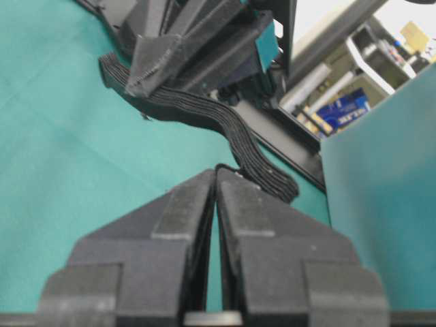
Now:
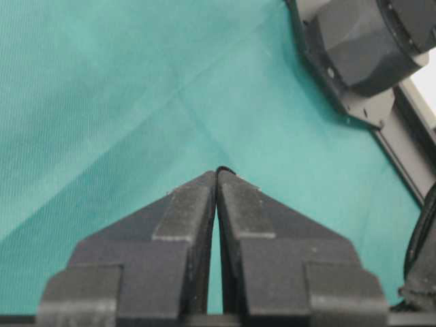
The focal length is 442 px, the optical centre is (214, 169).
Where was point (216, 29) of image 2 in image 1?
[35, 45]
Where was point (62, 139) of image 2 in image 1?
out of view
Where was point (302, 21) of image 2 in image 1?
[113, 26]
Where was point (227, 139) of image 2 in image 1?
[71, 122]
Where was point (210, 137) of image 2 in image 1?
[54, 123]
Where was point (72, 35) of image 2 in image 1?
out of view
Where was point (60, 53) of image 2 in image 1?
out of view
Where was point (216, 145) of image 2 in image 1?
[61, 128]
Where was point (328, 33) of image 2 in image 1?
[138, 30]
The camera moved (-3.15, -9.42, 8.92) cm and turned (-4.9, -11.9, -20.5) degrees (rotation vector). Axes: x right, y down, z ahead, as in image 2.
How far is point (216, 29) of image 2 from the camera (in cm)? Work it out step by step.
Match in image 1: (35, 45)
Lens distortion: small
With the camera's turn undone = (35, 45) rotated by (4.9, 11.9, 20.5) degrees = (188, -28)
Parallax in y = -28 − 29 = -57 px
Pixels from centre = -28 − 169 = -197 px
Depth = (focal length × move down − pixels from centre × move ahead) ÷ parallax = (442 × (-9.42) − (-197) × 8.92) ÷ (-57) = (-4163.64 − (-1757.24)) ÷ (-57) = -2406.4 ÷ (-57) = 42.2 cm
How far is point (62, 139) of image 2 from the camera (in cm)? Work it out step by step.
Match in image 1: out of view, so can't triangulate
Depth ≈ 27.0 cm
